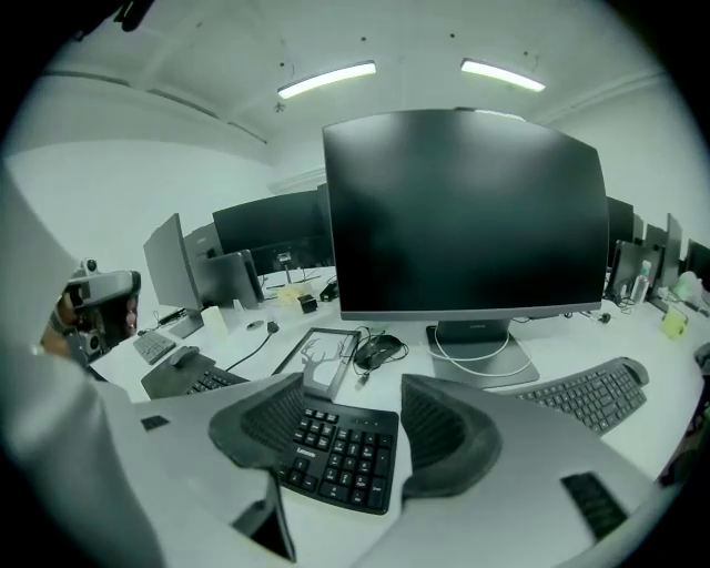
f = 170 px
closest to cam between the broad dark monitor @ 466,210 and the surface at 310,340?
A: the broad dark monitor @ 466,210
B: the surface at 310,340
A
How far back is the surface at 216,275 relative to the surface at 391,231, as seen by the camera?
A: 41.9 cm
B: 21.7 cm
A
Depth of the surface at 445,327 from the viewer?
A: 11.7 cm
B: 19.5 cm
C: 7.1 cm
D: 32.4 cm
D
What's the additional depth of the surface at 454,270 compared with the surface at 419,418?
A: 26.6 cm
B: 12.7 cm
B
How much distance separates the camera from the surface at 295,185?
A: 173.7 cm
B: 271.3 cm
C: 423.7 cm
B
